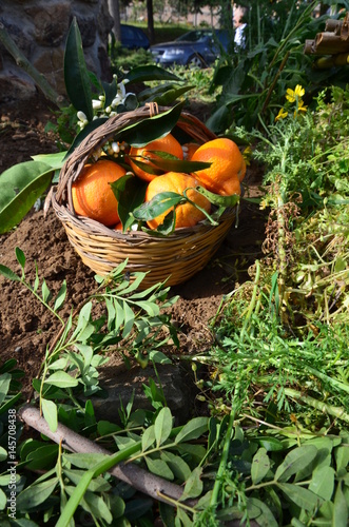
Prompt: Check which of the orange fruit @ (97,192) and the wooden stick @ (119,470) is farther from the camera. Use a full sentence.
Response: Between the orange fruit @ (97,192) and the wooden stick @ (119,470), the greater distance from the camera belongs to the orange fruit.

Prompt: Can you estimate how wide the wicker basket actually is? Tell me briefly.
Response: Measured across, the wicker basket comes to 0.239 metres.

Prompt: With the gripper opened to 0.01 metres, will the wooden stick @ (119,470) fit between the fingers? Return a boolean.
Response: false

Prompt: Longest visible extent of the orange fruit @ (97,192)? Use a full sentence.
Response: Measured end to end, the orange fruit @ (97,192) is approximately 0.081 metres.

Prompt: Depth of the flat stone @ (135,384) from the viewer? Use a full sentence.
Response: Relative to the camera, the flat stone @ (135,384) sits at a depth of 0.838 metres.

